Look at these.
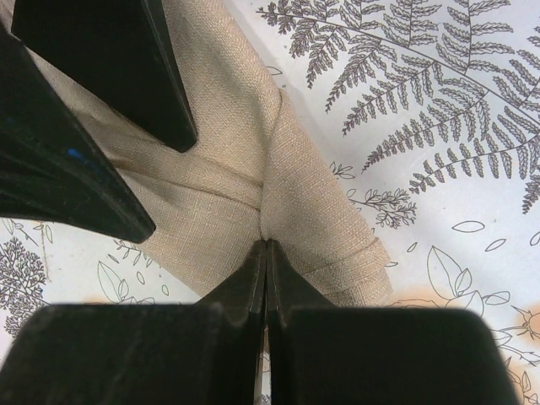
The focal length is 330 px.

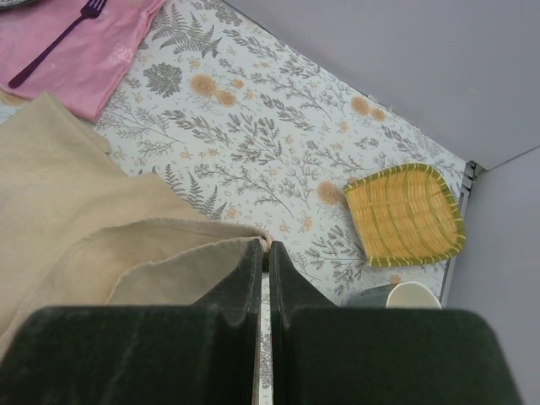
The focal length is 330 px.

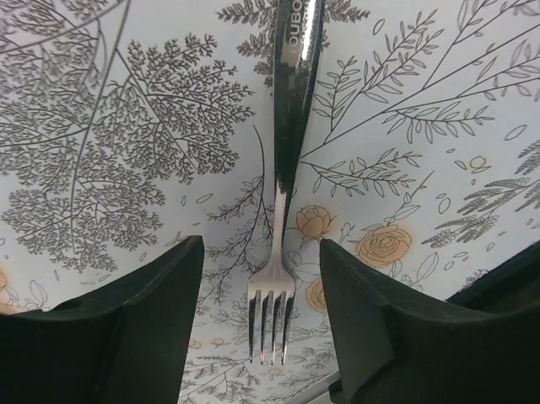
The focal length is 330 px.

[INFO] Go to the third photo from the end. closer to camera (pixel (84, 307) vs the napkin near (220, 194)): pixel (84, 307)
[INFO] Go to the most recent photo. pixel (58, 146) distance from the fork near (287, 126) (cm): 9
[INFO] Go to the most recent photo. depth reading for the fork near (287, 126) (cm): 12
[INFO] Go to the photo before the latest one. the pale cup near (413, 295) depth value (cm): 41
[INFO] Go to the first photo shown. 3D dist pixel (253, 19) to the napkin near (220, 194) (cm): 8
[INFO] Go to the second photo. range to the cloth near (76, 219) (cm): 40
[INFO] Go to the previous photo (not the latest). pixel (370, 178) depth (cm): 53
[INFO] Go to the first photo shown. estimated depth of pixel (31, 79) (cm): 7
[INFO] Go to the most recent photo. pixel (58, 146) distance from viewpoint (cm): 14
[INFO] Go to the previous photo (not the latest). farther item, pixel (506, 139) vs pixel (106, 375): pixel (506, 139)
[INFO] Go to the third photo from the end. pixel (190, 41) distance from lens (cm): 14
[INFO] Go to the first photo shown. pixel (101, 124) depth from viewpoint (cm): 15
